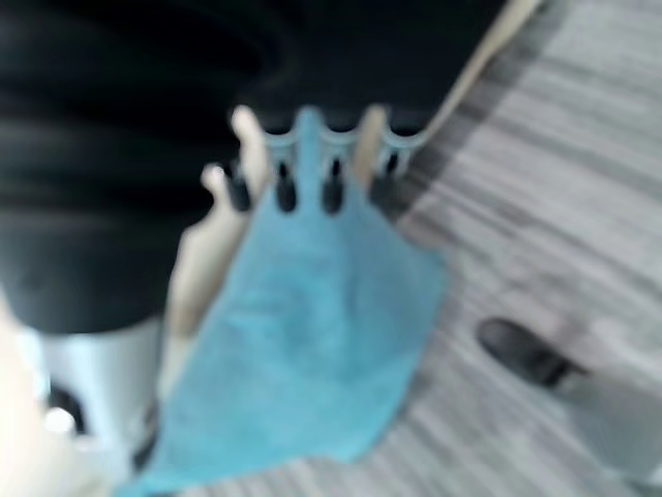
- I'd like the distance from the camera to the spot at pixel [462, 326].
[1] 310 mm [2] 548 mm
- [2] 548 mm
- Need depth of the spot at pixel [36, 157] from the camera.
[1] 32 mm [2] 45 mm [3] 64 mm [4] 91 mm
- [3] 64 mm
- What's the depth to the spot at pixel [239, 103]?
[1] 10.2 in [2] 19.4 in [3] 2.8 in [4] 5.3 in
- [3] 2.8 in
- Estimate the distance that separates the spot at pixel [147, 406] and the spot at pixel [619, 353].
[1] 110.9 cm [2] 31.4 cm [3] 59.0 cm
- [3] 59.0 cm
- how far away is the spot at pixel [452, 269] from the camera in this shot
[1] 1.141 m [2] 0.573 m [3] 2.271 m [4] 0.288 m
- [2] 0.573 m
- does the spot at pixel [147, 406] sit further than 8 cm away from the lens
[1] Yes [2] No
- [1] Yes
